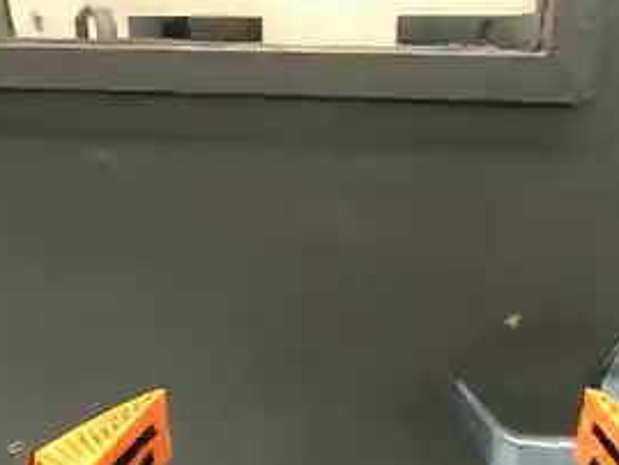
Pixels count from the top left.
**Question:** what is distance of the lever located at column 528, row 459 to the camera
(in inches) Digits only.
**Answer:** 8.7

**Question:** what is distance of the spot at pixel column 367, row 134 to the camera
(in inches) Digits only.
**Answer:** 10.3

**Question:** what is distance of the spot at pixel column 19, row 233 to the camera
(in inches) Digits only.
**Answer:** 12.5

**Question:** what is distance of the spot at pixel column 564, row 427 to the camera
(in inches) Digits only.
**Answer:** 11.1

